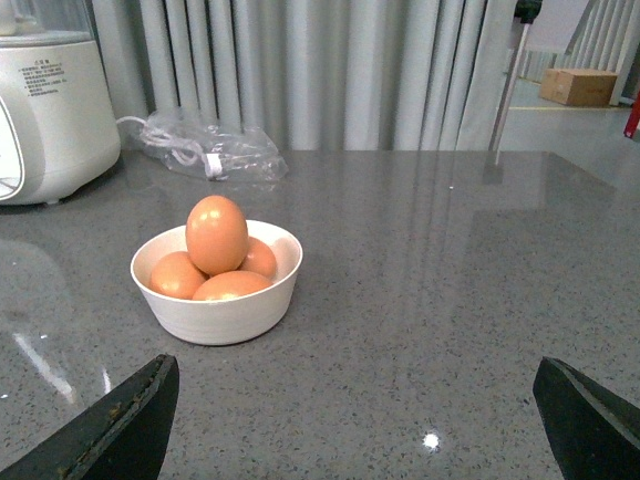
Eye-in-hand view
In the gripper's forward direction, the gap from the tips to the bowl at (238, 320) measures 14.7 cm.
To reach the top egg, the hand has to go left.
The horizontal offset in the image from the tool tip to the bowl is 5.4 cm left.
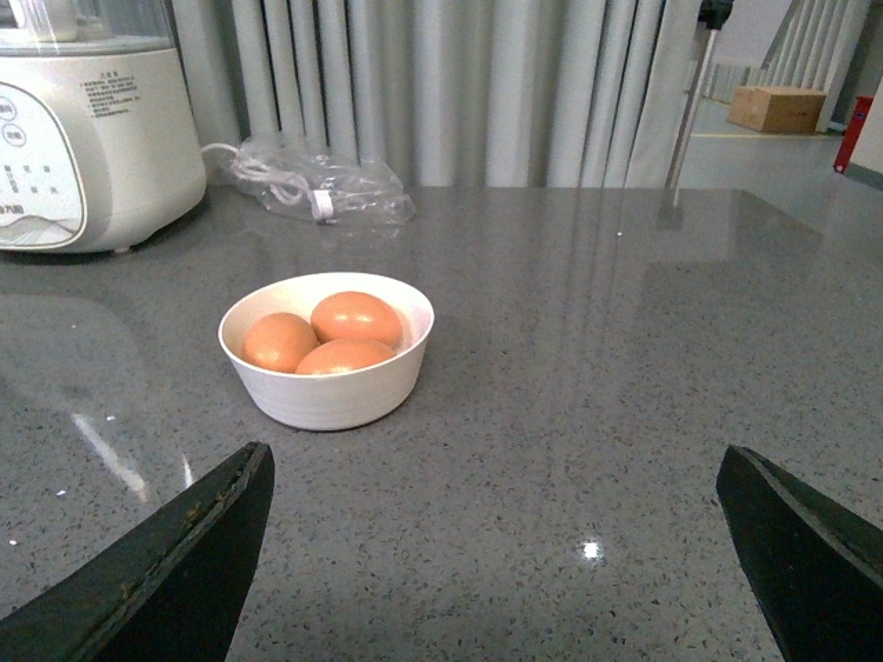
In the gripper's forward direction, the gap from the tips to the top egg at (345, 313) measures 21.6 cm.
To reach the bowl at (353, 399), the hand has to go left.
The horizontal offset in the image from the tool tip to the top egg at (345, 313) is 6.7 cm left.
